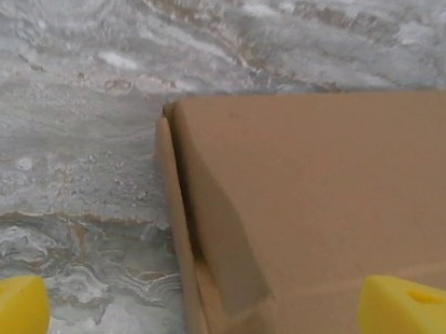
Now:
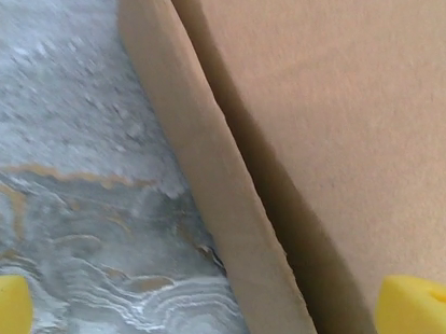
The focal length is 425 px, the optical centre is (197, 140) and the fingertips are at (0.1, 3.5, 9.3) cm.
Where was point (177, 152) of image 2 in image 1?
[167, 206]
